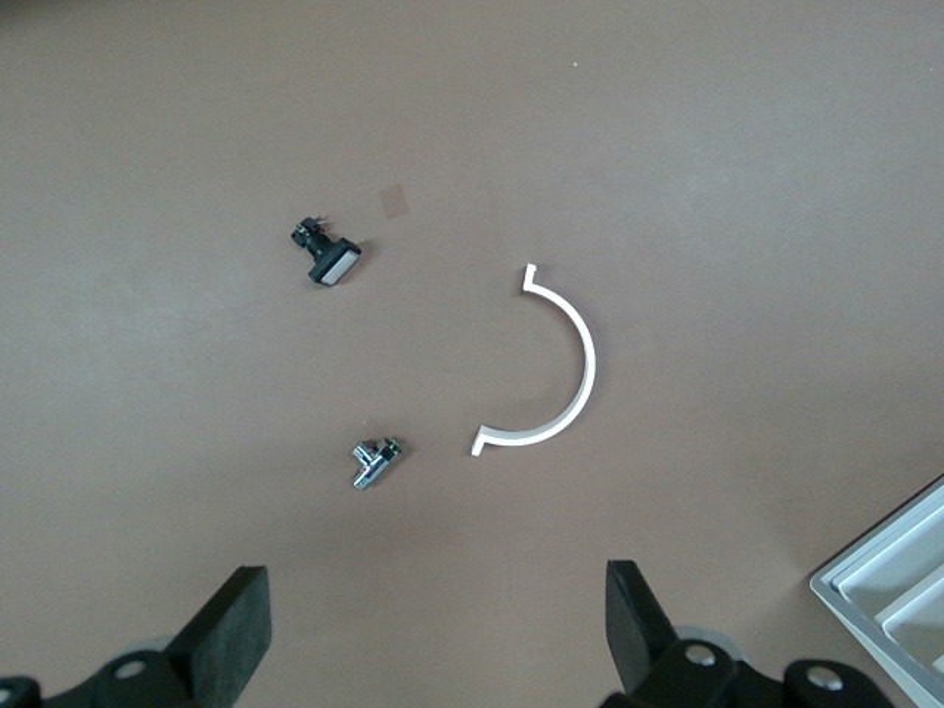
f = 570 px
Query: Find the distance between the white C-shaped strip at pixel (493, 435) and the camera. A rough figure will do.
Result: about 57 centimeters
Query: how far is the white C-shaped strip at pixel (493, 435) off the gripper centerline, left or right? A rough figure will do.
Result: 3 centimeters right
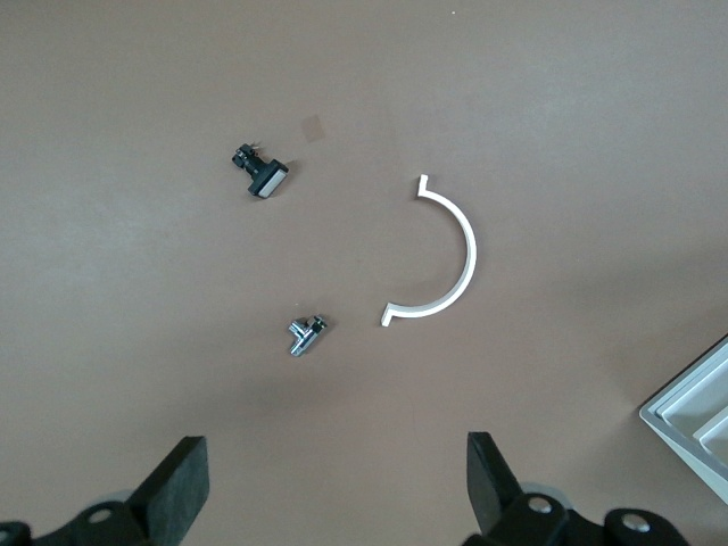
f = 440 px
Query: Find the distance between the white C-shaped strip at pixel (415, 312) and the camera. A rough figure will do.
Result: about 56 centimeters
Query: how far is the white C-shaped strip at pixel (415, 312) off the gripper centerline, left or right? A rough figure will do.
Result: 7 centimeters right
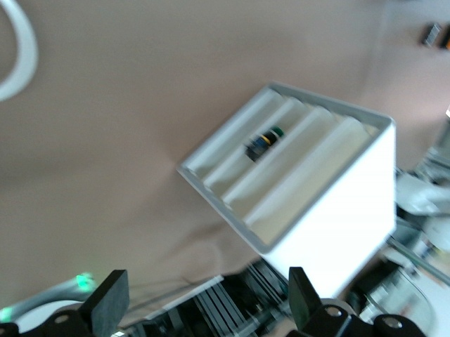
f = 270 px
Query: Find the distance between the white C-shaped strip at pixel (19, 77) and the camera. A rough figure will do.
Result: about 36 centimeters
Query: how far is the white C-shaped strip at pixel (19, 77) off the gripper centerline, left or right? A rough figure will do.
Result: 27 centimeters left
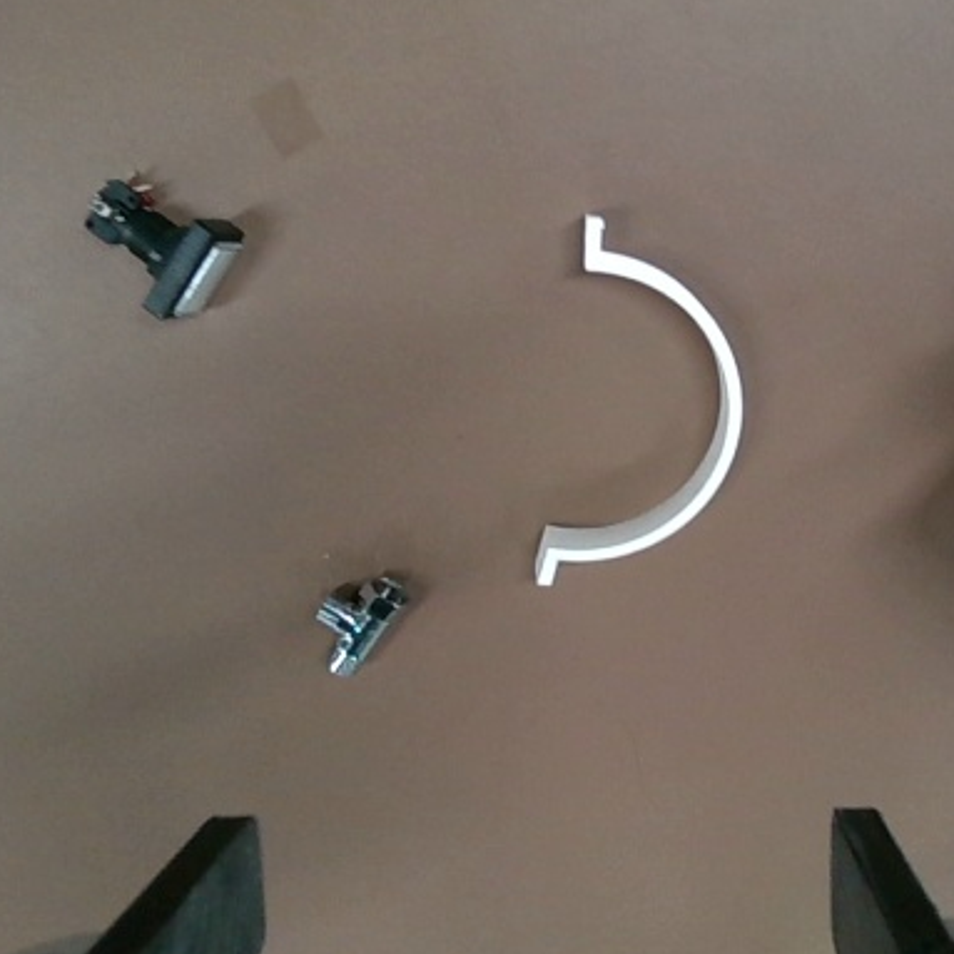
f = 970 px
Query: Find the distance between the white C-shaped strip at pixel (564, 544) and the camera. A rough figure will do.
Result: about 52 centimeters
